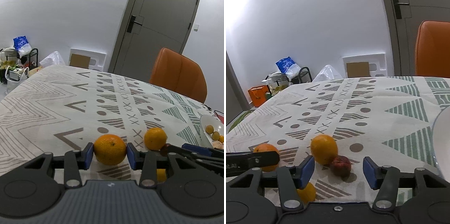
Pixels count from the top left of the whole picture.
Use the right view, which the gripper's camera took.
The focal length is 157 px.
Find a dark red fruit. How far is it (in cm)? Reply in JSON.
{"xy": [340, 165], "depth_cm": 17.5}
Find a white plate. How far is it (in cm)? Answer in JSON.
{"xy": [449, 142], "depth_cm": 15.6}
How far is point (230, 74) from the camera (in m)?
2.05
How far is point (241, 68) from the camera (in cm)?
221.5
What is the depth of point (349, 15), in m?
1.30
